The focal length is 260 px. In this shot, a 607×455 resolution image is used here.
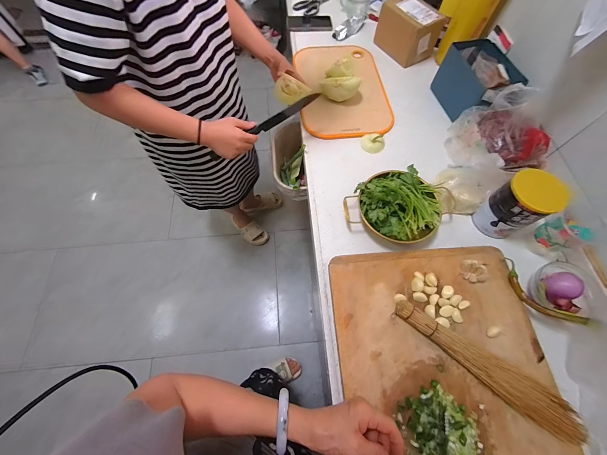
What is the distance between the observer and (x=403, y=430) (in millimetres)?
443

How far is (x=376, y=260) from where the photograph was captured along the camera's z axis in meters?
0.56

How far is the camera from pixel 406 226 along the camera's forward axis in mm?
611

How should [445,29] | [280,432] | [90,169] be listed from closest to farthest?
[280,432], [445,29], [90,169]

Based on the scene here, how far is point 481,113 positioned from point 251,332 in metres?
1.24

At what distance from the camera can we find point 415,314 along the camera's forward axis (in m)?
0.49

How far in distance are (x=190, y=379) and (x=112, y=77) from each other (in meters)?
0.53

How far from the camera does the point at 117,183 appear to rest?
1536 mm

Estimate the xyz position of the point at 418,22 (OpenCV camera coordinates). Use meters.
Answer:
(0.343, -0.611, 0.763)

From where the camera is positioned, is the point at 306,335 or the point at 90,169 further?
the point at 90,169

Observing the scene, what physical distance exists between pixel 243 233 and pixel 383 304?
997mm

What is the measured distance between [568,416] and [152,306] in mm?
1502

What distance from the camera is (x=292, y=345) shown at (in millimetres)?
1222

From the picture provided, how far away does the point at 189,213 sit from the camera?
147.1cm

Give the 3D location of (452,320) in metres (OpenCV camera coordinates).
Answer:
(0.300, 0.187, 0.515)

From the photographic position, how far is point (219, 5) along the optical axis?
0.60m

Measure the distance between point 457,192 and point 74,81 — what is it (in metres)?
0.80

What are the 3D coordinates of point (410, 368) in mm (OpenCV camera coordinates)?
(203, 267, 484)

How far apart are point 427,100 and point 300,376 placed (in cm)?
120.5

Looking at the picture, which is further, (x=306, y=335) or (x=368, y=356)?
(x=306, y=335)

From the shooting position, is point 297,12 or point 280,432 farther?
point 297,12

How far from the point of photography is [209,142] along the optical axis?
1.892ft

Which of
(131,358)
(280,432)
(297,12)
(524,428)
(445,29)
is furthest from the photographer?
(131,358)
